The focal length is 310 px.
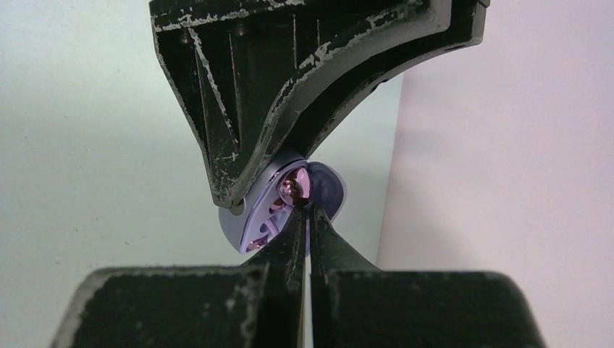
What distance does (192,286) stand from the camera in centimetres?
3.3

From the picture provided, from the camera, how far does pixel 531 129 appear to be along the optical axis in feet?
1.616

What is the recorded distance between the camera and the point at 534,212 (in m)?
0.479

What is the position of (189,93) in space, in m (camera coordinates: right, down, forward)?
(-0.048, -0.033, 0.124)

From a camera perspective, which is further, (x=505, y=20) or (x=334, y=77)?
(x=505, y=20)

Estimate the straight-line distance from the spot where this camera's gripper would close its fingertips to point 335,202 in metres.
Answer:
0.016

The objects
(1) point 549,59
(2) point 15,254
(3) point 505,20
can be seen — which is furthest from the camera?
(3) point 505,20

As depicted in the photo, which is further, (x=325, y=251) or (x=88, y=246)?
(x=88, y=246)

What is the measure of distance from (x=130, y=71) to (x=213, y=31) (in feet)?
0.946

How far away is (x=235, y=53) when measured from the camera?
0.111 metres

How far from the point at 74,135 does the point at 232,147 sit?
28.0cm

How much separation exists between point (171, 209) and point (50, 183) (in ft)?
0.398

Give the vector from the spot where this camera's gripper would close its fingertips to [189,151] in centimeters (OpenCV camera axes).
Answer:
(-14.9, -4.6, 23.8)

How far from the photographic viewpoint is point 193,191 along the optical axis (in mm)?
396

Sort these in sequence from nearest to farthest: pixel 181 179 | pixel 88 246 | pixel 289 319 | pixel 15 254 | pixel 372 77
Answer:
pixel 289 319 → pixel 372 77 → pixel 15 254 → pixel 88 246 → pixel 181 179

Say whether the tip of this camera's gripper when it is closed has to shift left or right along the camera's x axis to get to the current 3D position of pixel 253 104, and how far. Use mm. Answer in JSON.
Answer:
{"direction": "left", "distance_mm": 20}

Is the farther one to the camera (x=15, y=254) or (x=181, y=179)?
(x=181, y=179)

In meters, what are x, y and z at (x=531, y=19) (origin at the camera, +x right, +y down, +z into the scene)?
(0.364, -0.255, 0.505)

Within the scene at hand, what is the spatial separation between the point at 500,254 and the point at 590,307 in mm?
121

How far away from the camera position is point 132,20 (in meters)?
0.334

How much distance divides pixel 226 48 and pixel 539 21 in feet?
1.942

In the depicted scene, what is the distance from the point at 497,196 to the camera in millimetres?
518

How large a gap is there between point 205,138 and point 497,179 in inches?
20.86

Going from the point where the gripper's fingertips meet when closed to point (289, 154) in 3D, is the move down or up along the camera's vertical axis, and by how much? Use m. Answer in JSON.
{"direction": "up", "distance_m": 0.026}

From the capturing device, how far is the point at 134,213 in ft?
1.162

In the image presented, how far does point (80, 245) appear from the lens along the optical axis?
0.324m

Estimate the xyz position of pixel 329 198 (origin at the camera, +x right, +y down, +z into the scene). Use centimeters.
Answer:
(1.0, 1.1, 15.6)
